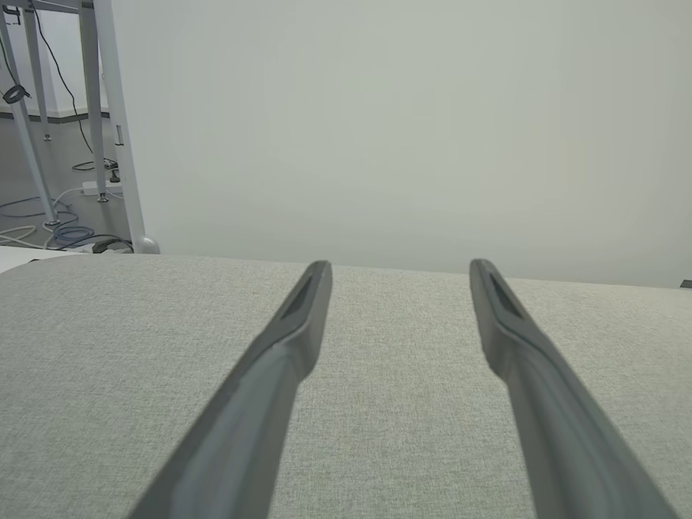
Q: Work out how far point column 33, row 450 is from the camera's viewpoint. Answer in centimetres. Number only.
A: 23.3
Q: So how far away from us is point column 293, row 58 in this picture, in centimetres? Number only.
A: 55.6
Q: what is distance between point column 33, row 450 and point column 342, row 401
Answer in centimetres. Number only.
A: 19.7
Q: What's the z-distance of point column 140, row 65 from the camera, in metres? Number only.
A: 0.585
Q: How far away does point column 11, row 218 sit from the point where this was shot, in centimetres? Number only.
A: 134.1
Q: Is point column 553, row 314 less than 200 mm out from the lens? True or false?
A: false
